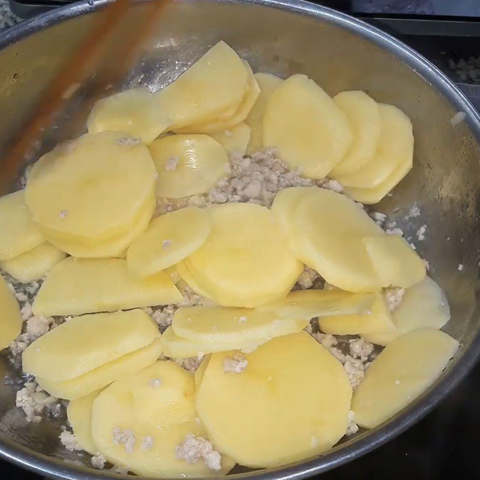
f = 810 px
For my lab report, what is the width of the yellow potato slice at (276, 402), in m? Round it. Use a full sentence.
The true width of the yellow potato slice at (276, 402) is 0.06 m.
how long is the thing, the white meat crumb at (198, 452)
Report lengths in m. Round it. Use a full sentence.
At its longest, the white meat crumb at (198, 452) measures roughly 0.02 m.
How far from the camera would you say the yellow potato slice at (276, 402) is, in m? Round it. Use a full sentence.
The range from the camera to the yellow potato slice at (276, 402) is 0.33 m.
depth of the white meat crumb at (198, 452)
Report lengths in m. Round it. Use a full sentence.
The camera depth at the white meat crumb at (198, 452) is 0.33 m.
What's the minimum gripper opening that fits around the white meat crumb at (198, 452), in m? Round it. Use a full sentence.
The real width of the white meat crumb at (198, 452) is roughly 0.01 m.
